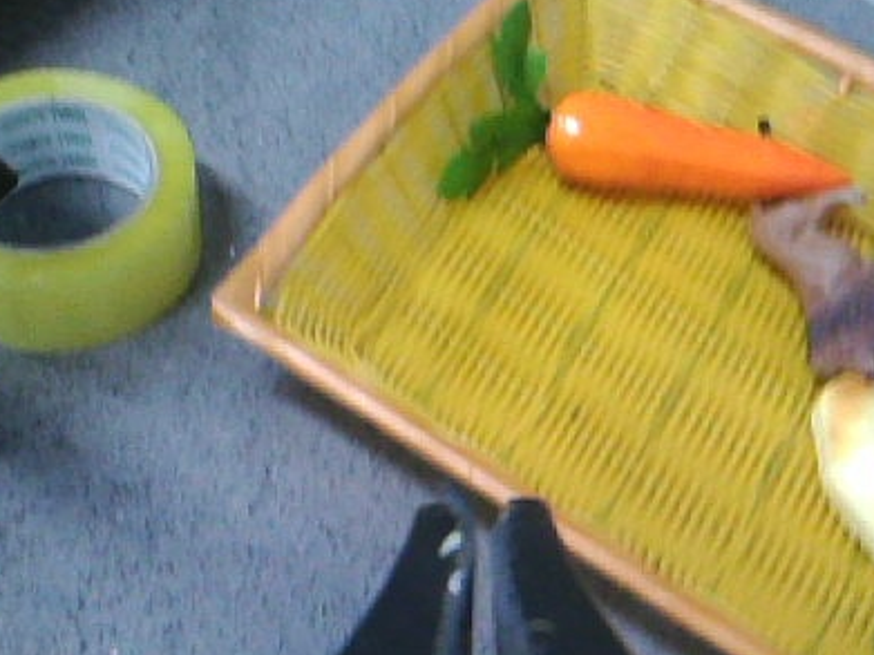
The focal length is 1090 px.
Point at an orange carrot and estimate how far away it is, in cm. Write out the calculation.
Position in the image: (609, 139)
Edges: (548, 129), (837, 187)
Size in pixels = sqrt((837 - 548)**2 + (187 - 129)**2) = 295 px
Physical size ~ 13.4 cm
Depth = focal length * physical size / size in pixels = 1090 * 13.4 / 295 = 49.5 cm
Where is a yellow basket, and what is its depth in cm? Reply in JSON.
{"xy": [589, 352], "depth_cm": 46.2}
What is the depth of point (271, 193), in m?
0.496
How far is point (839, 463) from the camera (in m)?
0.423
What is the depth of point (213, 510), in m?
0.410
